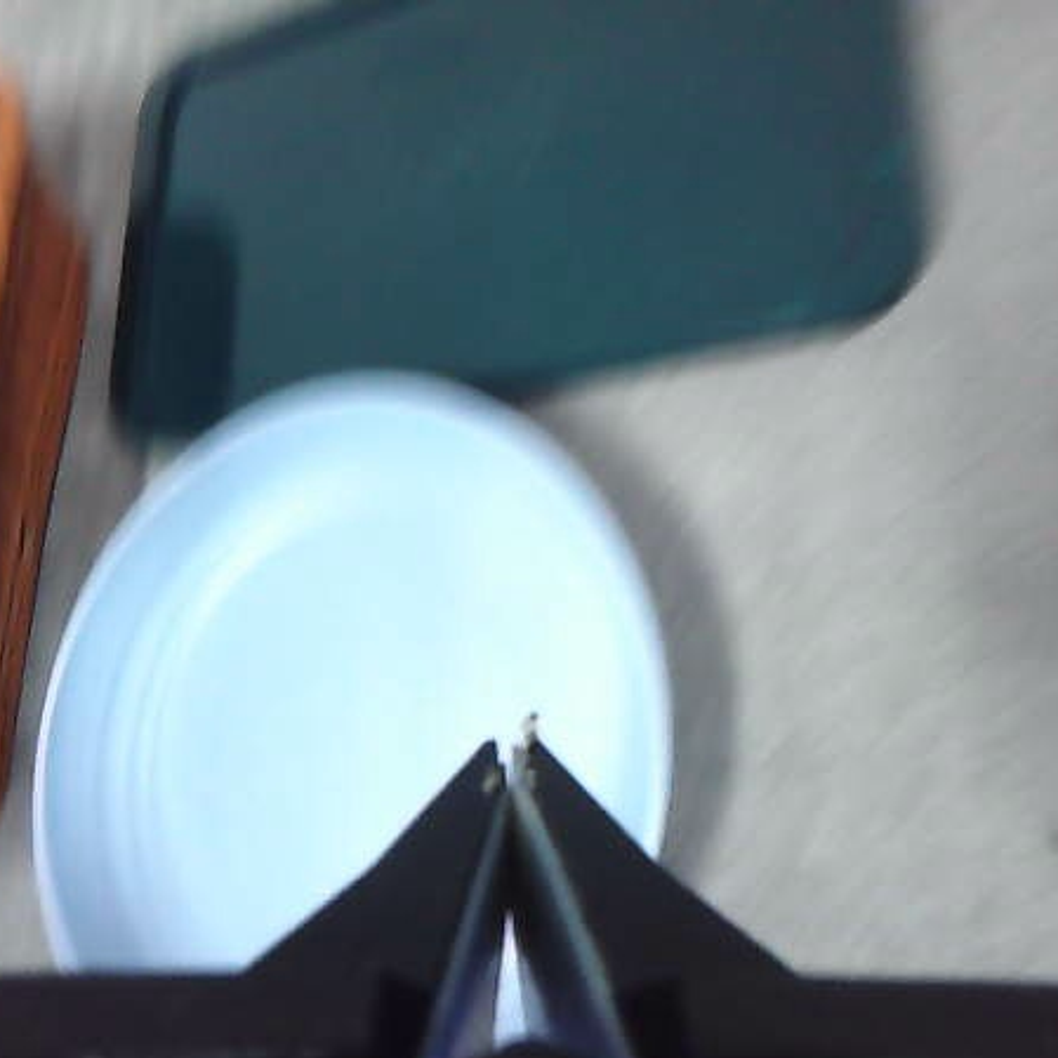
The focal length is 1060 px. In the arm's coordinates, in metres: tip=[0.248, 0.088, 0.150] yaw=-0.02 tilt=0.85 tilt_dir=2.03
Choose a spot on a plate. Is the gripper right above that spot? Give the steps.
Plate: at (375, 571)
Spot straight below the gripper: (802, 893)
Error right in the image ≈ -0.114 m
Error up in the image ≈ 0.092 m
Image right, in the arm's axes = (cos(yaw), sin(yaw)) = (cos(-0.02), sin(-0.02)) = (1.000, -0.020)
Image up, in the arm's axes = (-sin(yaw), cos(yaw)) = (0.020, 1.000)
Move = error right * image right + error up * image up = -0.114 * (1.000, -0.020) + 0.092 * (0.020, 1.000) = (-0.112, 0.094) m
New position = tip + move = (0.248, 0.088) + (-0.112, 0.094) = (0.136, 0.182) m
Distance to move = sqrt((-0.112)^2 + 0.094^2) = 0.146 m
Lined up (within 0.02 m)? 0.146 >= 0.02, so no
